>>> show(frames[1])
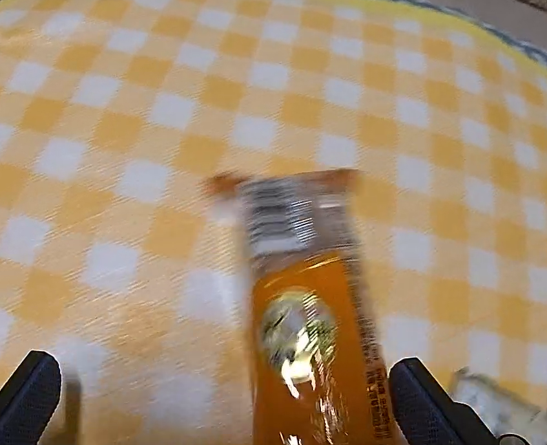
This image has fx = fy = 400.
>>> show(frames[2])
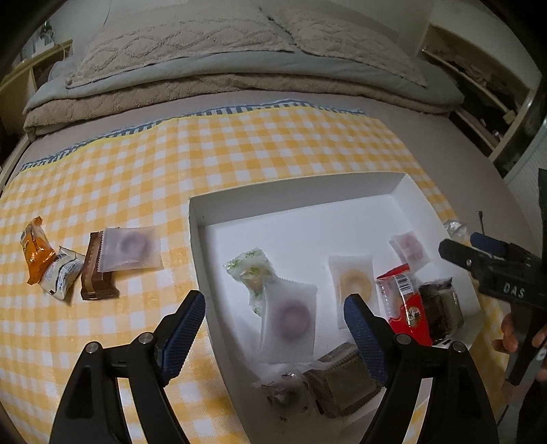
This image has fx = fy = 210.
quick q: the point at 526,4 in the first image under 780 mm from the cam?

Yes

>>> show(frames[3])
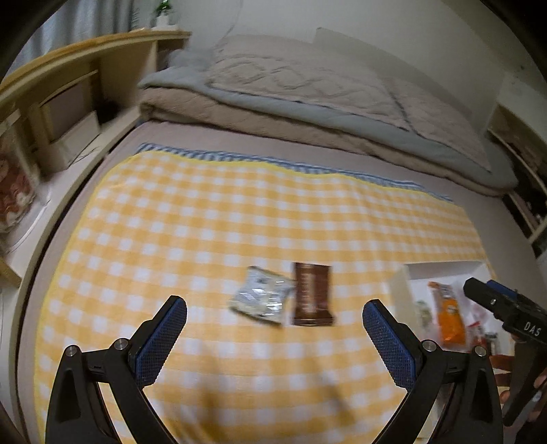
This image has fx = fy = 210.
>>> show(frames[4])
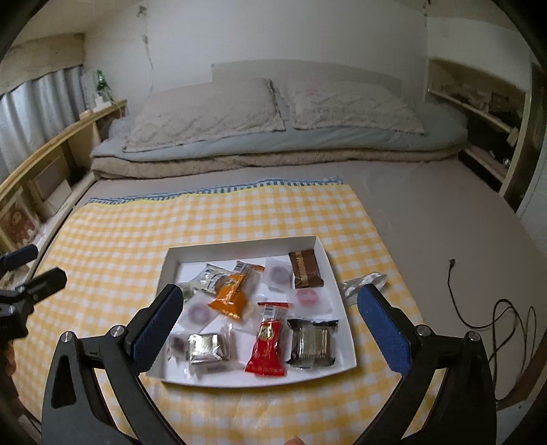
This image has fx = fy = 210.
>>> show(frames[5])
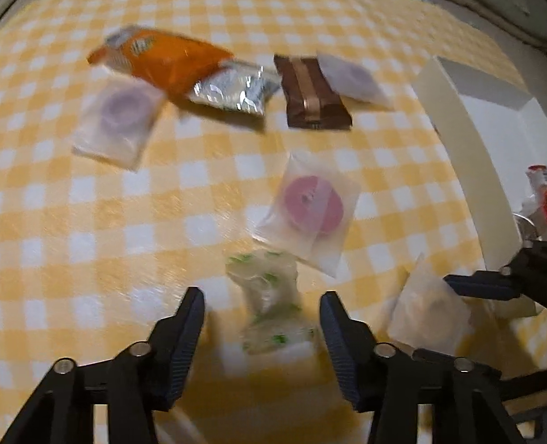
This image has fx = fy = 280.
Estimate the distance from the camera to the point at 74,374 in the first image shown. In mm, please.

Around 118 mm

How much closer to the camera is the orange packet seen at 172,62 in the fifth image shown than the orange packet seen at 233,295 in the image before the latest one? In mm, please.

155 mm

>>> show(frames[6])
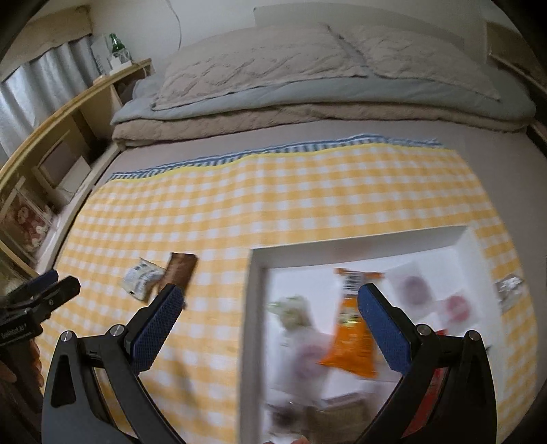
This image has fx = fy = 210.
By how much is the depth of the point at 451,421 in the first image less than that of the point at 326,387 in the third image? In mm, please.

117 mm

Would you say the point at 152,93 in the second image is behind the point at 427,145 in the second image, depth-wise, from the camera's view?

No

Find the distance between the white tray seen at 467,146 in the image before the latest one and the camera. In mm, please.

Around 215 mm

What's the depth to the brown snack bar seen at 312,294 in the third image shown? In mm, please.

Around 271 mm

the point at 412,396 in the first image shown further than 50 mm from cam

Yes

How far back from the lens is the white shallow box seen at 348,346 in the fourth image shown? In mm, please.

Around 266 mm

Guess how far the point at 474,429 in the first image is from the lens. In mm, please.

Around 74 mm

